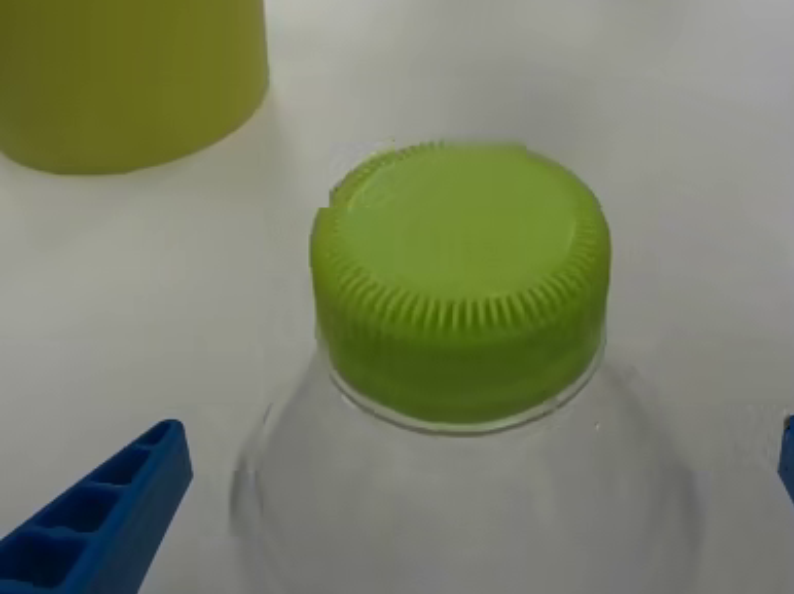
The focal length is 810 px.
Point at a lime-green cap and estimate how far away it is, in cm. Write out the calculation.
Position in the image: (426, 282)
Edges: (315, 285), (607, 285)
Apparent span = 607 - 315 = 292 px
Real span: about 2.9 cm
Depth = focal length * real span / apparent span = 810 * 2.9 / 292 = 8.0 cm
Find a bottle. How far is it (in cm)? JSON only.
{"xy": [478, 566], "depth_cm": 8.8}
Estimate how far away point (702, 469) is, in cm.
29.0
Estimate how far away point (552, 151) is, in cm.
43.7
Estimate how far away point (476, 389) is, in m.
0.08
